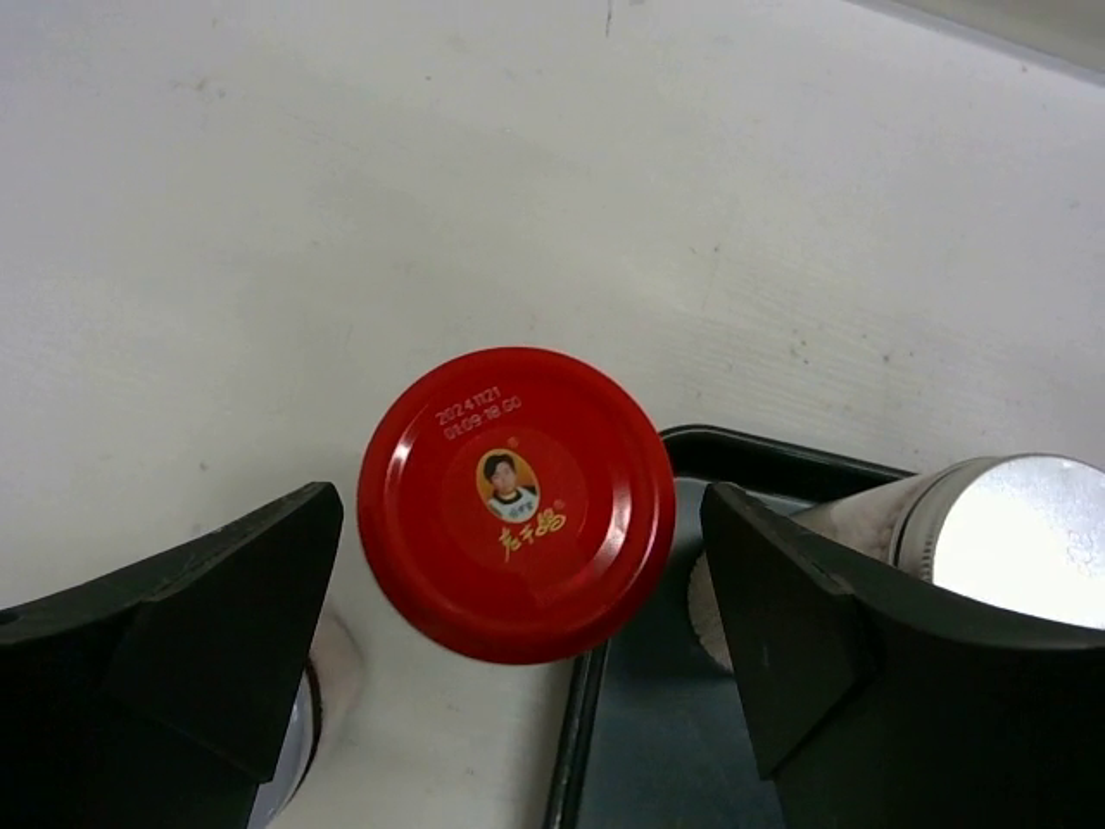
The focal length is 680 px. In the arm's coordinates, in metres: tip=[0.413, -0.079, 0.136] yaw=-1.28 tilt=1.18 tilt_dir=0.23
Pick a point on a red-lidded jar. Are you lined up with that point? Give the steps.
Red-lidded jar: at (515, 493)
Spot straight below the gripper: (518, 499)
Error right in the picture ~ -0.002 m
Error up in the picture ~ 0.000 m
Picture right, in the arm's axes = (cos(yaw), sin(yaw)) = (cos(-1.28), sin(-1.28)) = (0.287, -0.958)
Picture up, in the arm's axes = (-sin(yaw), cos(yaw)) = (0.958, 0.287)
Move = error right * picture right + error up * picture up = -0.002 * (0.287, -0.958) + 0.000 * (0.958, 0.287) = (-0.001, 0.002) m
New position = tip + move = (0.413, -0.079) + (-0.001, 0.002) = (0.412, -0.077) m
Distance to move = sqrt((-0.001)**2 + 0.002**2) = 0.002 m
Lined up (within 0.02 m)? 0.002 < 0.02, so yes
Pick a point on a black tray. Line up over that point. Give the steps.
Black tray: at (653, 752)
Spot straight below the gripper: (518, 499)
Error right in the picture ~ 0.064 m
Error up in the picture ~ -0.072 m
Picture right, in the arm's axes = (cos(yaw), sin(yaw)) = (cos(-1.28), sin(-1.28)) = (0.287, -0.958)
Picture up, in the arm's axes = (-sin(yaw), cos(yaw)) = (0.958, 0.287)
Move = error right * picture right + error up * picture up = 0.064 * (0.287, -0.958) + (-0.072) * (0.958, 0.287) = (-0.051, -0.082) m
New position = tip + move = (0.413, -0.079) + (-0.051, -0.082) = (0.362, -0.161) m
Distance to move = sqrt((-0.051)**2 + (-0.082)**2) = 0.097 m
Lined up to begin with (within 0.02 m)? 0.097 >= 0.02, so no
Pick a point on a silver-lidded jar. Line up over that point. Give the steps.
Silver-lidded jar: at (1003, 531)
Spot straight below the gripper: (518, 499)
Error right in the picture ~ 0.093 m
Error up in the picture ~ -0.010 m
Picture right, in the arm's axes = (cos(yaw), sin(yaw)) = (cos(-1.28), sin(-1.28)) = (0.287, -0.958)
Picture up, in the arm's axes = (-sin(yaw), cos(yaw)) = (0.958, 0.287)
Move = error right * picture right + error up * picture up = 0.093 * (0.287, -0.958) + (-0.010) * (0.958, 0.287) = (0.017, -0.092) m
New position = tip + move = (0.413, -0.079) + (0.017, -0.092) = (0.430, -0.171) m
Distance to move = sqrt(0.017**2 + (-0.092)**2) = 0.094 m
Lined up to begin with (within 0.02 m)? 0.094 >= 0.02, so no
